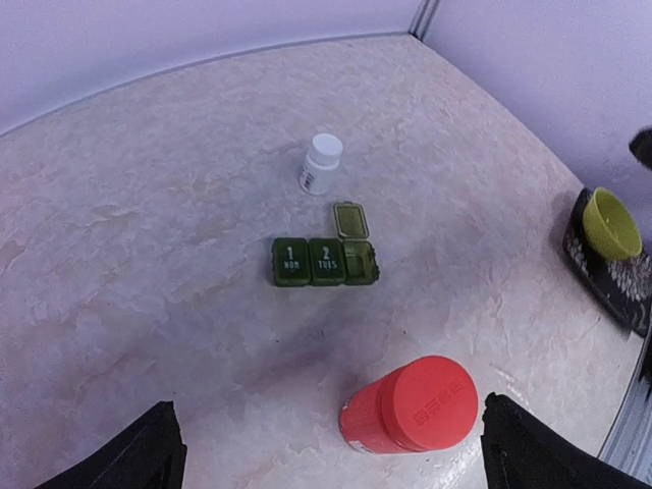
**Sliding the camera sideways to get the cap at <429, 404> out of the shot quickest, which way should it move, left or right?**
Left

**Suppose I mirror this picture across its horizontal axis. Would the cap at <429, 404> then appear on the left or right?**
Right

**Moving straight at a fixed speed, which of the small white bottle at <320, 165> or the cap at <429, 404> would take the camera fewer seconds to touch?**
The cap

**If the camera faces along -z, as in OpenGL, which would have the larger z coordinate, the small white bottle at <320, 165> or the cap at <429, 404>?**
The cap

